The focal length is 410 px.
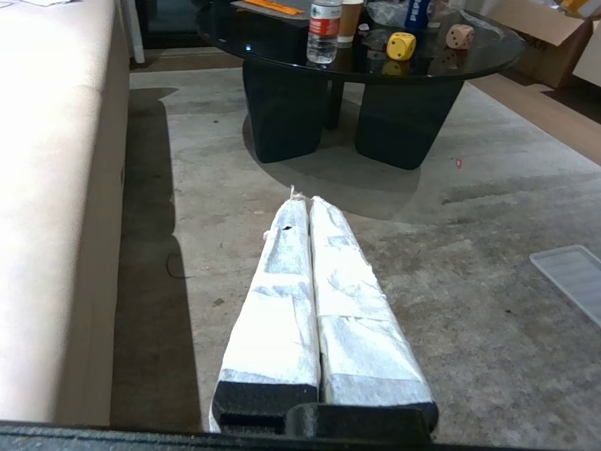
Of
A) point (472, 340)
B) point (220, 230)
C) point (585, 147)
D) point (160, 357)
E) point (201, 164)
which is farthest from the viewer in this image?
point (585, 147)

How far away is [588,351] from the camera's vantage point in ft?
3.037

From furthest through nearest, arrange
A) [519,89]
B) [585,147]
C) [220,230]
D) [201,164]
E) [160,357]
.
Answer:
[519,89]
[585,147]
[201,164]
[220,230]
[160,357]

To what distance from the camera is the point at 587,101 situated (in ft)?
6.804

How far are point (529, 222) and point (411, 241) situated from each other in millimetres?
401

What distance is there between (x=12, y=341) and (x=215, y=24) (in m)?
1.038

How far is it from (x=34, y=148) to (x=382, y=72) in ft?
2.329

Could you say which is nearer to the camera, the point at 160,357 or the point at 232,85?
the point at 160,357

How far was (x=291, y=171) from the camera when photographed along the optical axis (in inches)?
54.22

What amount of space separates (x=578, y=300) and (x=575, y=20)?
1.599 metres

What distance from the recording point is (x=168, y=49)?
7.337ft

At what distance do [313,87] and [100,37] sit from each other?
0.613 metres

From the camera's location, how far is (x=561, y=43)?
2.018 m

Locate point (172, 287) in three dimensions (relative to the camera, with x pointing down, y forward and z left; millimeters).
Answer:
(151, 950, 310)

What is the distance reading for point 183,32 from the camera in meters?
2.220

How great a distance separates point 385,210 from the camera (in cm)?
125.5

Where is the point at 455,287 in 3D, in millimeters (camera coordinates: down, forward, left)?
(154, 1035, -382)

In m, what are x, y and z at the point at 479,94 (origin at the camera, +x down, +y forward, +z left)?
(-0.632, 2.038, -0.861)

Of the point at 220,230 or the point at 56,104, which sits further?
the point at 220,230

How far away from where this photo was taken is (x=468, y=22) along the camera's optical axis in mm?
1204

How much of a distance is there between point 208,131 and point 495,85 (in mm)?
1518

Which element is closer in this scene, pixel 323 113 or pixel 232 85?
pixel 323 113

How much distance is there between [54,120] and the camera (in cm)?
65.3
